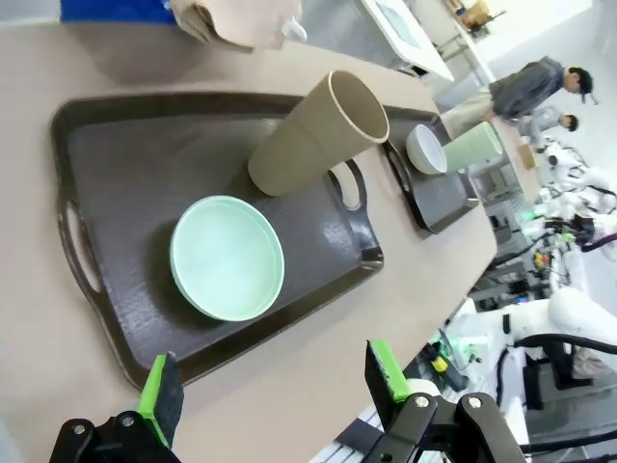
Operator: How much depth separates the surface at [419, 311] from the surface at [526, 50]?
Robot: ~2.170m
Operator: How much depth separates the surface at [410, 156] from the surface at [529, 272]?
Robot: ~1.325m
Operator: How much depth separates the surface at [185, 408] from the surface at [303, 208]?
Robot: ~0.175m
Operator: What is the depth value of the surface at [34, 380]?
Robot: ~0.212m
